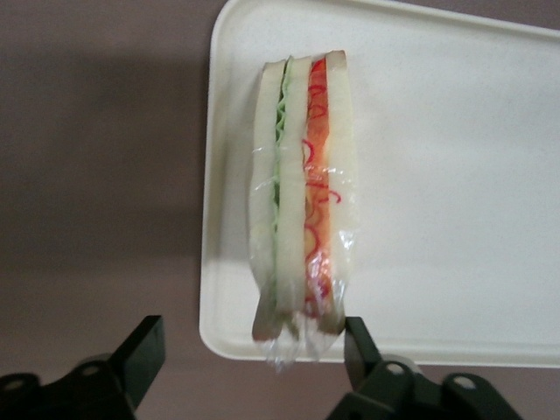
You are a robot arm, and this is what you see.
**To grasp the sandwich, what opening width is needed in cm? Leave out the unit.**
4.2

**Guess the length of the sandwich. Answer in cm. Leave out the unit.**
14.1

